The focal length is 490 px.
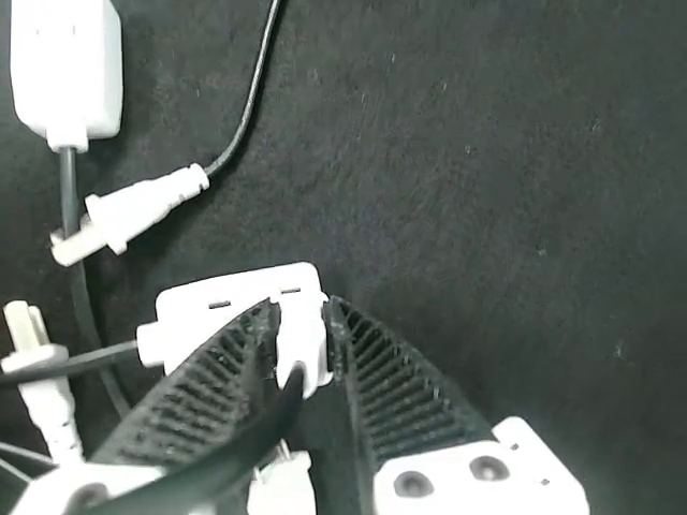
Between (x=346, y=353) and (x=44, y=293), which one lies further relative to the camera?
(x=44, y=293)

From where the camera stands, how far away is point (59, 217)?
17.2cm

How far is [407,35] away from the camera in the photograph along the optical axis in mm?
184

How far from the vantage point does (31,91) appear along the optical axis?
0.528 feet

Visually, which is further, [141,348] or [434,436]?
[141,348]

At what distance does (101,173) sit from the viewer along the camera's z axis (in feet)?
0.575

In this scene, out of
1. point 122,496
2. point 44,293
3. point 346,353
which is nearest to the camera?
point 122,496

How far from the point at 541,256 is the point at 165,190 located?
0.130 m

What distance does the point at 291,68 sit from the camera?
0.182 meters

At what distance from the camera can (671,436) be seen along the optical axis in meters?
0.159

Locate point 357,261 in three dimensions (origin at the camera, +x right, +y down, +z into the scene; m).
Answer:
(0.007, 0.004, 0.169)

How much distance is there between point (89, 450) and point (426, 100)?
0.547ft

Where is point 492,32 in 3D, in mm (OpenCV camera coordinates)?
(58, -82, 185)

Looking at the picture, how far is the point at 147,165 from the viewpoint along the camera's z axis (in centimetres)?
17.6

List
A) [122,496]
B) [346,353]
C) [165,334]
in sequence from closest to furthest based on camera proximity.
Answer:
1. [122,496]
2. [346,353]
3. [165,334]

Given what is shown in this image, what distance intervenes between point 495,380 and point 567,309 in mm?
35

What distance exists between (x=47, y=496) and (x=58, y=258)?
0.323 ft

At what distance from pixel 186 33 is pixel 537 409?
0.601 ft

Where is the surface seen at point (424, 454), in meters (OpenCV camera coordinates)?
(0.014, 0.034, 0.081)

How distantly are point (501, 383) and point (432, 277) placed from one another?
42mm

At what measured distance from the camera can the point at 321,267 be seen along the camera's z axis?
0.169 metres

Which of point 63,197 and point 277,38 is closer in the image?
point 63,197

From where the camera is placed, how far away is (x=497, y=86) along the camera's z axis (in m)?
0.181
